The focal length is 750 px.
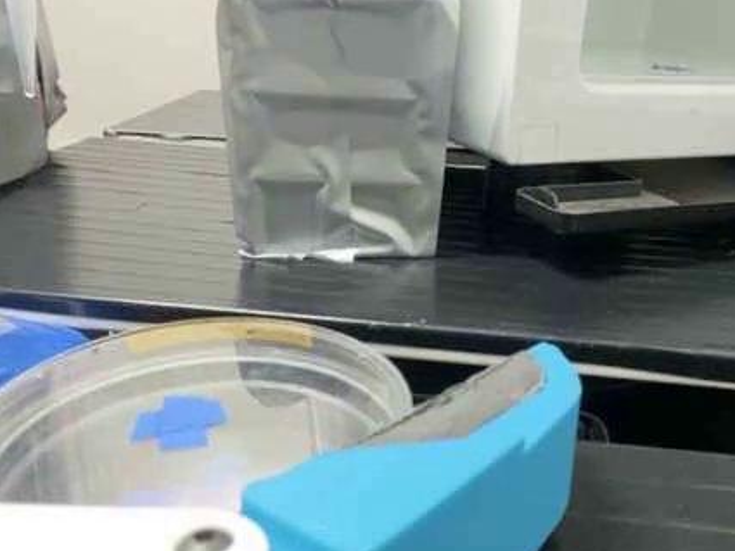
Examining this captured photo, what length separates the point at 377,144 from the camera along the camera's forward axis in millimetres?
322

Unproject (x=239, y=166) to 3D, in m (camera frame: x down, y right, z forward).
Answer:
(-0.046, -0.053, 0.323)

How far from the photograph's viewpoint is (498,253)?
0.345 m

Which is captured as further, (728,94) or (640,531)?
(728,94)

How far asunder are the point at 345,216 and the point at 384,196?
20 millimetres

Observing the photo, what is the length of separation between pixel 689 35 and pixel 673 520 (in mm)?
567

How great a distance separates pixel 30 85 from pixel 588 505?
11.00 inches

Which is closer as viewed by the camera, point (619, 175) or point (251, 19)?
point (251, 19)

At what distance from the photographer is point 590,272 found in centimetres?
32.2

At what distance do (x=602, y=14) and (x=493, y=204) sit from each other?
0.371 metres

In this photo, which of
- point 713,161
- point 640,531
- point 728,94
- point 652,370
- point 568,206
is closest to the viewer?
point 640,531

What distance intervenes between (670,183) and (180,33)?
1.036 meters

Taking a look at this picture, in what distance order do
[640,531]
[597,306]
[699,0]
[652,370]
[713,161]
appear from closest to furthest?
[640,531] < [652,370] < [597,306] < [713,161] < [699,0]

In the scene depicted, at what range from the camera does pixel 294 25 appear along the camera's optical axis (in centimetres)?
30.4

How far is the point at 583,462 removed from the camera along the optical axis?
18.2 centimetres

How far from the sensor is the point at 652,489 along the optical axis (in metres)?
0.171

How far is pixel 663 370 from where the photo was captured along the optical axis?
25.5 cm

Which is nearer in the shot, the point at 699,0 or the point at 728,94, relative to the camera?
the point at 728,94

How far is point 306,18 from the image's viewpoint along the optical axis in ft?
0.994

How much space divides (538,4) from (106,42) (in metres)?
1.113

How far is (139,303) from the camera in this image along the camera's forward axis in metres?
0.294

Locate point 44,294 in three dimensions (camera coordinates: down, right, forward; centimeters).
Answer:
(0.7, -12.1, 30.2)

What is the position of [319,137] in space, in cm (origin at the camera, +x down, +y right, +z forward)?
(-5.9, -2.0, 32.1)
